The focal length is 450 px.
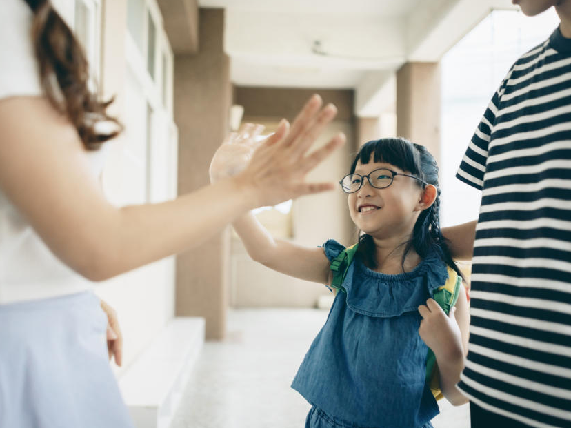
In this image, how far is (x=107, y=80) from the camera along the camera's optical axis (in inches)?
81.1

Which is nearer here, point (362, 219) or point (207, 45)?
point (362, 219)

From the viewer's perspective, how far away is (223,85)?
4590 mm

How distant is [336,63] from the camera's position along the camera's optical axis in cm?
495

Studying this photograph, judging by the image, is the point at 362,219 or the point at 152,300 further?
the point at 152,300

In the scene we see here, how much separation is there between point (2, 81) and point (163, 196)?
3.72 metres

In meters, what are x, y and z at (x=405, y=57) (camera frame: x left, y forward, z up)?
(-1.25, 4.74, 1.64)

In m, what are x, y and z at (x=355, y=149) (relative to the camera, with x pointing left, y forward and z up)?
(-1.06, 6.85, 0.98)

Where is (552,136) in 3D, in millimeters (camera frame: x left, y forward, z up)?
(-427, 726, 124)

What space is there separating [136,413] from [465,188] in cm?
506

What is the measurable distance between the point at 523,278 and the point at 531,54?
0.43 m

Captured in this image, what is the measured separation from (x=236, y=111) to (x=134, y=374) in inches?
156

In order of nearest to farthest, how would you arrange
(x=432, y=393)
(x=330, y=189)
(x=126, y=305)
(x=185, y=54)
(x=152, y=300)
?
(x=330, y=189) → (x=432, y=393) → (x=126, y=305) → (x=152, y=300) → (x=185, y=54)

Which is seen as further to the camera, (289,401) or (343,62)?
(343,62)

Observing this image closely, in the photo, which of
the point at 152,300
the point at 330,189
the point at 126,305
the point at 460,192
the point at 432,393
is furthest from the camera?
the point at 460,192

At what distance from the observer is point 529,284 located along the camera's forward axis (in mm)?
706

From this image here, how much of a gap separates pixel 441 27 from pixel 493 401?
3841 mm

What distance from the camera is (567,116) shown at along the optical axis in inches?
28.1

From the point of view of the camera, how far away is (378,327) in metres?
1.05

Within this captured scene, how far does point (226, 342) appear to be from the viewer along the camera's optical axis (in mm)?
4483

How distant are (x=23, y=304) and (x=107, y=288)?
1744 millimetres

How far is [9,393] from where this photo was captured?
1.83 feet

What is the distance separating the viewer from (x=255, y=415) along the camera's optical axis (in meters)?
2.64
